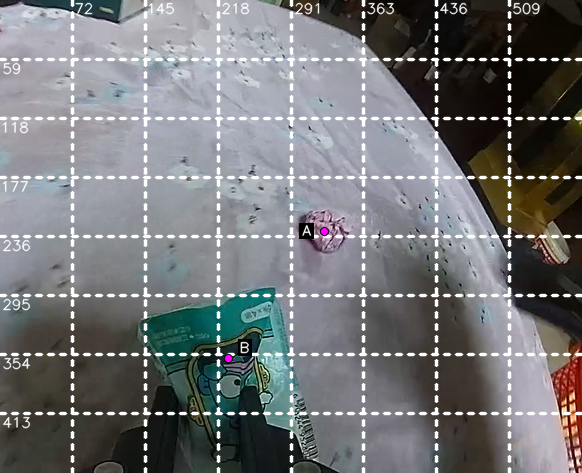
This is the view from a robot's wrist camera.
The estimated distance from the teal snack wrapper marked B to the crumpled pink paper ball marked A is one hundred sixty-three millimetres.
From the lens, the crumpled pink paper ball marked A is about two hundred sixty-seven millimetres away.
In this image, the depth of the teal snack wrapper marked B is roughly one hundred fifteen millimetres.
